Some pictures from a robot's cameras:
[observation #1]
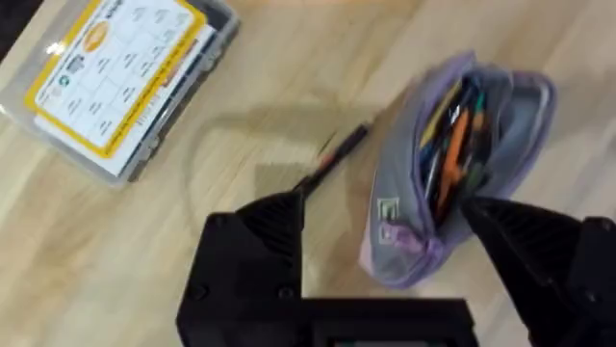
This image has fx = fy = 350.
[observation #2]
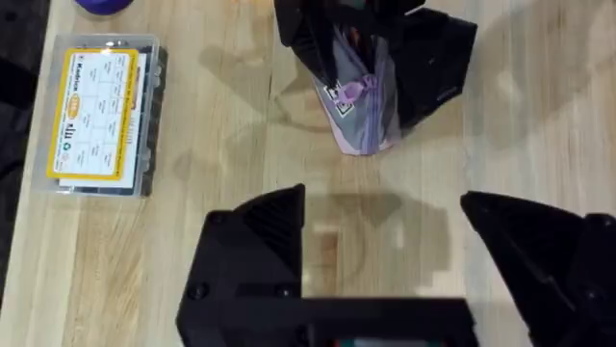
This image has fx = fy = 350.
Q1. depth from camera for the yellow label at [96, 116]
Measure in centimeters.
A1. Around 40.8 centimetres.

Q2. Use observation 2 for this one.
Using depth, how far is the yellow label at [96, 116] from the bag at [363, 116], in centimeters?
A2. Just about 30.7 centimetres.

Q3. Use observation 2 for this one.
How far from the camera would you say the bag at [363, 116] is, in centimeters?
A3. I'd say 34.4 centimetres.

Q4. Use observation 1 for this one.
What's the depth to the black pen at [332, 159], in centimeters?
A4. The black pen at [332, 159] sits about 34.7 centimetres away.

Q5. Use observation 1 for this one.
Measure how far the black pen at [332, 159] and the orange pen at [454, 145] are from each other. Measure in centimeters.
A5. About 11.4 centimetres apart.

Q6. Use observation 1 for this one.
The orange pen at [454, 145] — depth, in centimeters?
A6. The camera is 32.1 centimetres from the orange pen at [454, 145].

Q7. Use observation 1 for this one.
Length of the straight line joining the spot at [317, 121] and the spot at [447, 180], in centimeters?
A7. Just about 13.5 centimetres.

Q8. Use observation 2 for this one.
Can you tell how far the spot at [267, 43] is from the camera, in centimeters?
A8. The camera is 44.0 centimetres from the spot at [267, 43].

